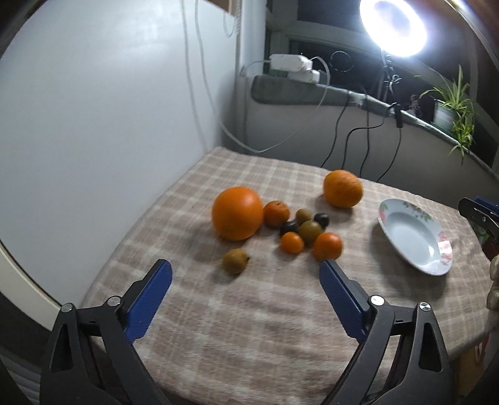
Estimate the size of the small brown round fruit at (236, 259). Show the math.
True size ≈ 2.9 cm
Opposite edges: (225, 270), (245, 251)
Size in the image = √((245 − 225)² + (270 − 251)²) = 28 px
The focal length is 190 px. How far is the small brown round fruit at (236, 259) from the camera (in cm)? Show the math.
Depth = focal length × true size ÷ size in the image = 190 × 2.9 ÷ 28 = 19.7 cm
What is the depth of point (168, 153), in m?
0.31
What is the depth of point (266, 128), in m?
0.55
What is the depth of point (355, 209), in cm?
30.2
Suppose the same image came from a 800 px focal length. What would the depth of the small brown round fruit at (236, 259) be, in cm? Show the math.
Depth = focal length × true size ÷ size in the image = 800 × 2.9 ÷ 28 = 82.9 cm
